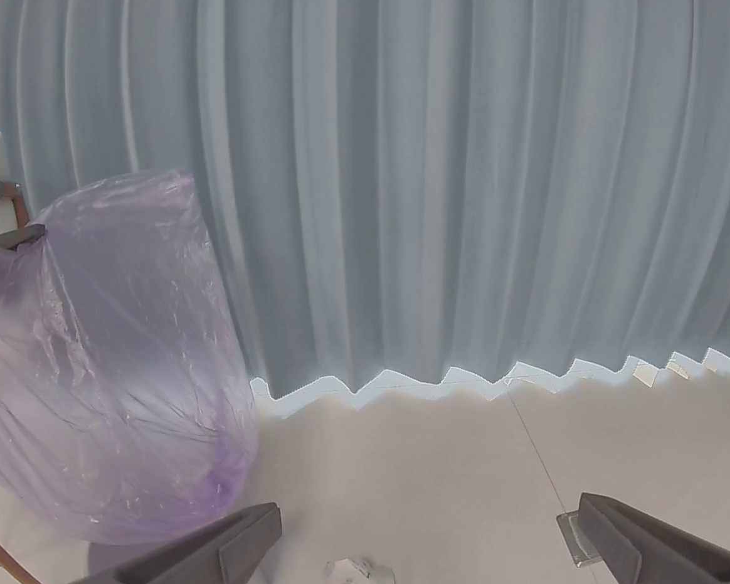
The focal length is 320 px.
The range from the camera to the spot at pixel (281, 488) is 64 centimeters.
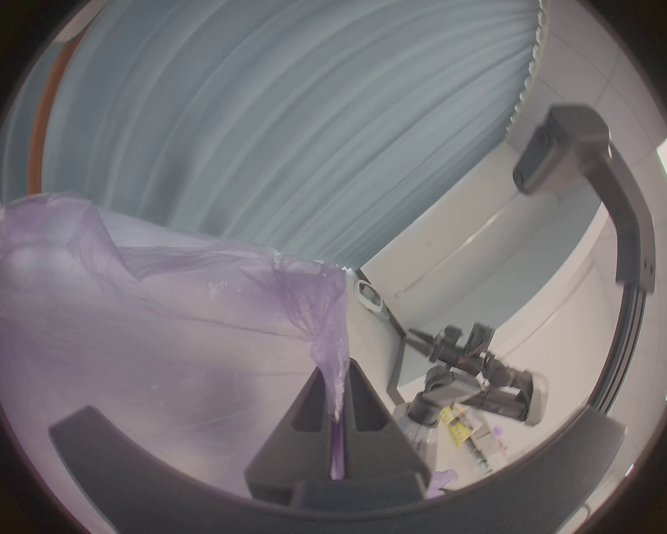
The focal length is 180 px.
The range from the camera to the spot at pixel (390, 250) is 212 centimeters.
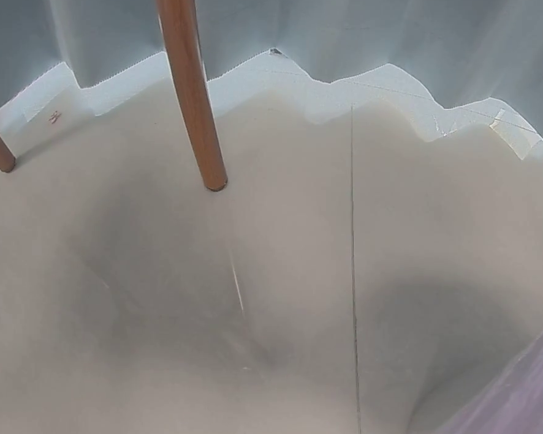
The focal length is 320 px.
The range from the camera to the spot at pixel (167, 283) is 35 centimeters.
